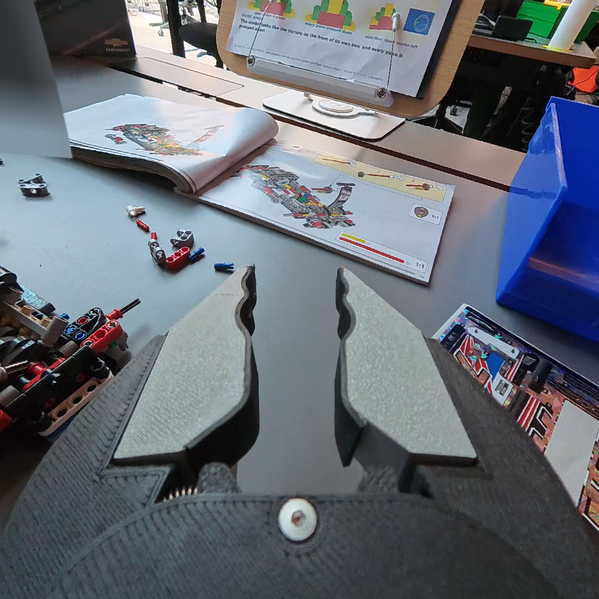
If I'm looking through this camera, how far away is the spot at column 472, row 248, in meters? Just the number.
0.326
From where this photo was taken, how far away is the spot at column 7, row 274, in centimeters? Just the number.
17.1
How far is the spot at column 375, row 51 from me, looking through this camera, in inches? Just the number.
16.3
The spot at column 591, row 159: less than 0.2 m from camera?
no
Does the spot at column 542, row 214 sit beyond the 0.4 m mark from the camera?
no
